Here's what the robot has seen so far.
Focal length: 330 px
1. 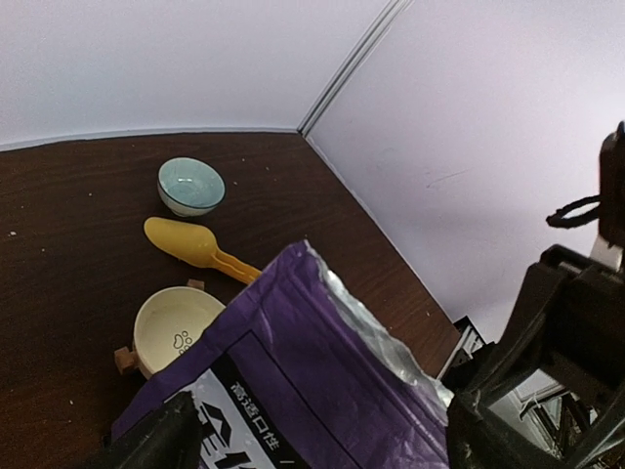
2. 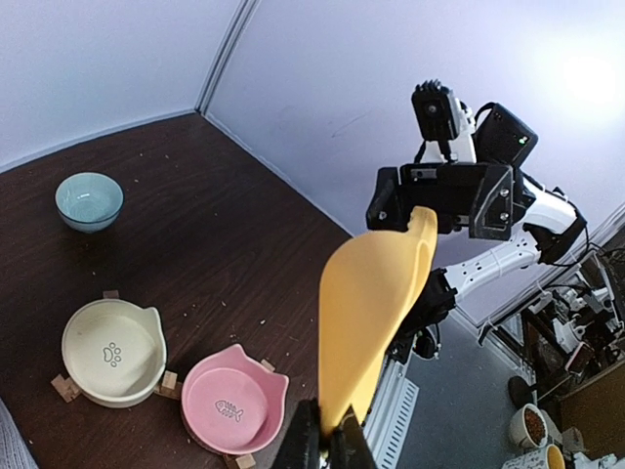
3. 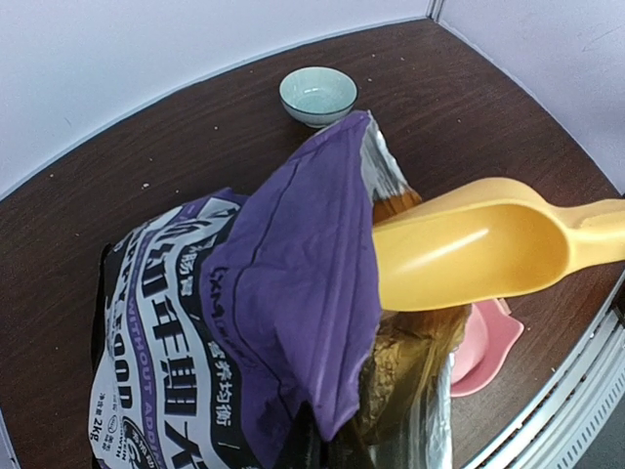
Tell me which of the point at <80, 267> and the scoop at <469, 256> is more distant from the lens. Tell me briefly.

It's the point at <80, 267>.

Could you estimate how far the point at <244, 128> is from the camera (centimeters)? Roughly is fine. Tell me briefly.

About 47 cm.

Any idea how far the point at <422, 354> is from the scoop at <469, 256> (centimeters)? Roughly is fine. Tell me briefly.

It comes to 5 cm.

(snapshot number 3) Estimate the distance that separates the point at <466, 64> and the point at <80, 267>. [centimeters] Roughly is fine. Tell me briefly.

Roughly 79 cm in a straight line.

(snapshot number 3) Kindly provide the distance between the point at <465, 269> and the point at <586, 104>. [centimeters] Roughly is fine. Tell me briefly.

That's roughly 69 cm.

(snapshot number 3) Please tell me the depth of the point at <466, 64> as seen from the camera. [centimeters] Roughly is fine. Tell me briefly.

It's about 59 cm away.

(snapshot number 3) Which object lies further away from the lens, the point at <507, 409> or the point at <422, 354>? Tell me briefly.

The farther one is the point at <507, 409>.

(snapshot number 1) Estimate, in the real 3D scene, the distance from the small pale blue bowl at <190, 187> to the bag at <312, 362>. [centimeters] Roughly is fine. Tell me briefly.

Close to 46 cm.

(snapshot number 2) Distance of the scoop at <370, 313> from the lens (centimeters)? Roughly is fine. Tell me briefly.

About 11 cm.

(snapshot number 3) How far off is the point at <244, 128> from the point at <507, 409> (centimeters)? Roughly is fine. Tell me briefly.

Just about 53 cm.

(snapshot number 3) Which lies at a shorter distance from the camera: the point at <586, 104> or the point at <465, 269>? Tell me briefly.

The point at <465, 269> is closest.

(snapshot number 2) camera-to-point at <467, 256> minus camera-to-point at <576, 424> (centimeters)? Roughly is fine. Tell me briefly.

My estimate is -105 cm.

